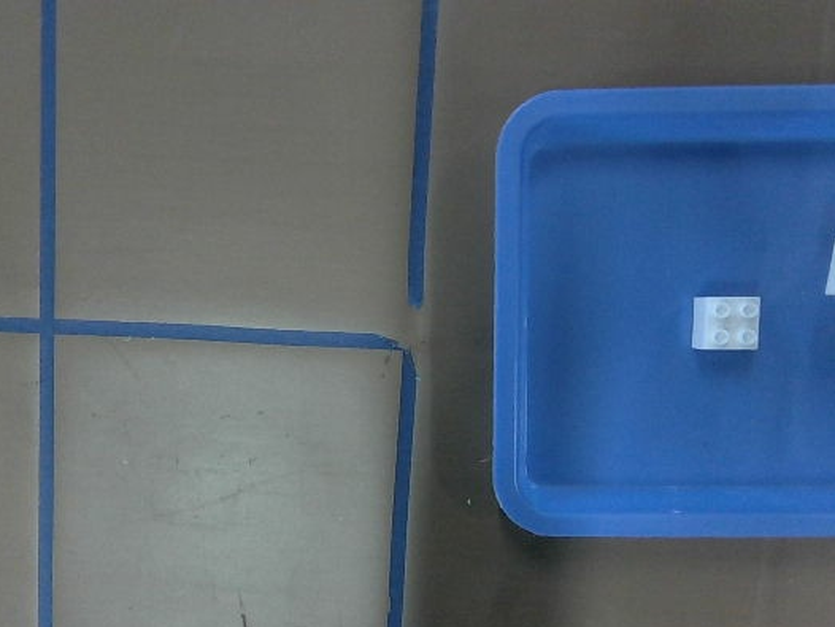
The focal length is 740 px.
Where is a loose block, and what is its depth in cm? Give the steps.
Pixel: (726, 323)
Edge pixels: (725, 297), (725, 350)
Size in pixels = 350 − 297 = 53 px
True size ≈ 3.1 cm
Depth = focal length × true size ÷ size in pixels = 740 × 3.1 ÷ 53 = 43.3 cm
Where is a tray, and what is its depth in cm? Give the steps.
Pixel: (662, 446)
Edge pixels: (672, 88), (672, 537)
Size in pixels = 537 − 88 = 449 px
True size ≈ 26.5 cm
Depth = focal length × true size ÷ size in pixels = 740 × 26.5 ÷ 449 = 43.7 cm
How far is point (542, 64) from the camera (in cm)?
45.5
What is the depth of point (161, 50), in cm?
46.7
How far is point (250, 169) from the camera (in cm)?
47.2
